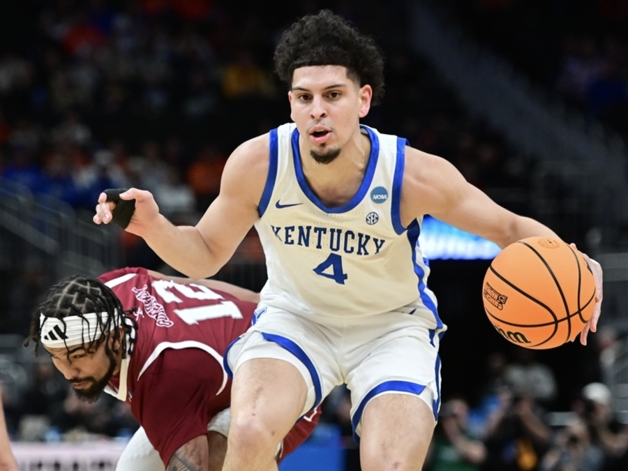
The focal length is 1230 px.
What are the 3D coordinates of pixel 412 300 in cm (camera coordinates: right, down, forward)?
(51, 33, 627)

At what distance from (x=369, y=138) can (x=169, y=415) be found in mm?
1690

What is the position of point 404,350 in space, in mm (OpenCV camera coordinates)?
(448, 571, 6073)

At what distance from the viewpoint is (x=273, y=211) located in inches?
237

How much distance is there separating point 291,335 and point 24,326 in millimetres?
10357

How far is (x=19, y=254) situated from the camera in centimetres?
1715

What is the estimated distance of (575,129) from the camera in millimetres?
21626

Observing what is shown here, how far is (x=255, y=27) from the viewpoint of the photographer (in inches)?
890

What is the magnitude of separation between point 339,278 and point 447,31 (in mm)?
18809

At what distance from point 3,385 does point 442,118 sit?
9.66m

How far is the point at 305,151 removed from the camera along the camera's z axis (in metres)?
5.96

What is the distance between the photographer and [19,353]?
15.4m

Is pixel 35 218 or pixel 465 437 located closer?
pixel 465 437

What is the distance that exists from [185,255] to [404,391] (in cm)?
125

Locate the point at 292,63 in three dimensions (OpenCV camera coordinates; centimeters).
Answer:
(-10, -84, 596)

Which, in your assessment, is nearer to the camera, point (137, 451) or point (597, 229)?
point (137, 451)

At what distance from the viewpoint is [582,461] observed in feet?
42.5

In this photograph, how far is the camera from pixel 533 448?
13009 millimetres

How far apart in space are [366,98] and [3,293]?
11.4 metres

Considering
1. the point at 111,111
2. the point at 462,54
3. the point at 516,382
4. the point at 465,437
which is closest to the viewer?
the point at 465,437

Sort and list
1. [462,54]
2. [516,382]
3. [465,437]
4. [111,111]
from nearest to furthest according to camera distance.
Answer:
[465,437] → [516,382] → [111,111] → [462,54]

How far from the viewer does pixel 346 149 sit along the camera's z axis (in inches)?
235

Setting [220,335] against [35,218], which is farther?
[35,218]
